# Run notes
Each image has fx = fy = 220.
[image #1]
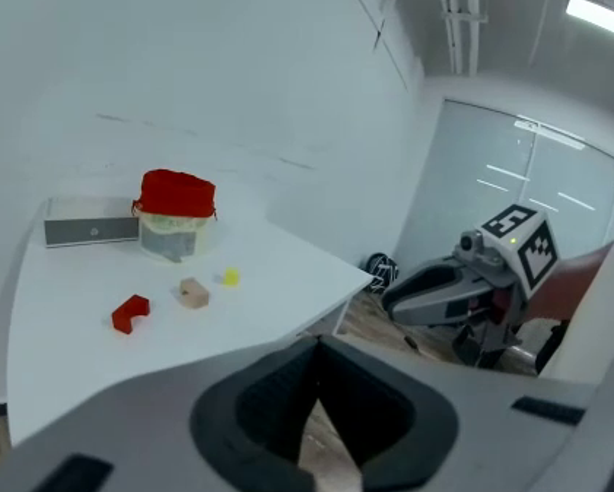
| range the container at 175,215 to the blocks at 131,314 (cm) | 23 |
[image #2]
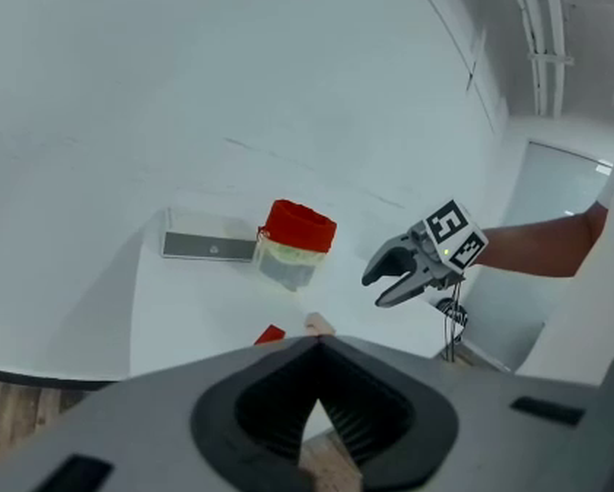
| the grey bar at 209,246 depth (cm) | 53 |
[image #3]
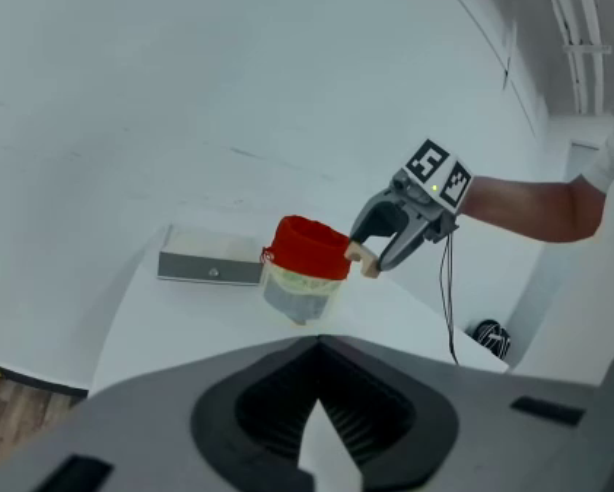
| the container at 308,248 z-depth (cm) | 41 |
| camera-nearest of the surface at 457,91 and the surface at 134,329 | surface at 134,329 |
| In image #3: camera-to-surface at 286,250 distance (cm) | 42 |
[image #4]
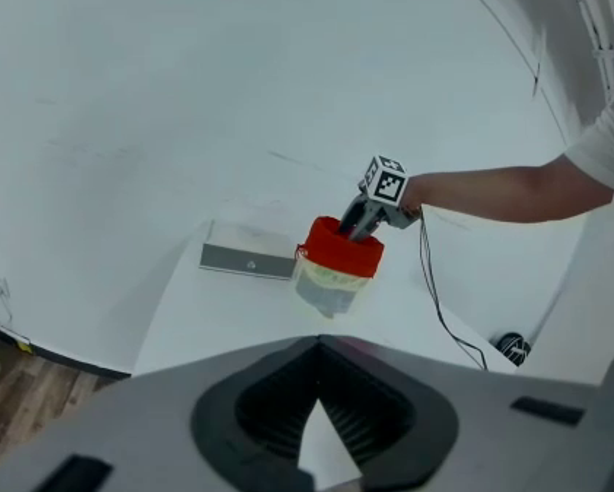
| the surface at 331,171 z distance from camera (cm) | 64 |
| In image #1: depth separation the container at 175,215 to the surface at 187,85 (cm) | 9 |
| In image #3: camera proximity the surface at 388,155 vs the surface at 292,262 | surface at 292,262 |
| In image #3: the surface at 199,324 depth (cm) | 36 |
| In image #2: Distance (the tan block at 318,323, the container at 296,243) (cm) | 19 |
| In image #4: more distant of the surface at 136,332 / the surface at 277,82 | surface at 136,332 |
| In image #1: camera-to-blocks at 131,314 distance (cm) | 30 |
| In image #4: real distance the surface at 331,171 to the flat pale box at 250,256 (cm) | 35 |
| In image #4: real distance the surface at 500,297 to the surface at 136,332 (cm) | 221 |
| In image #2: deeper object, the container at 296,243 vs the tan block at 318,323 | container |
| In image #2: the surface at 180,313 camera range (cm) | 35 |
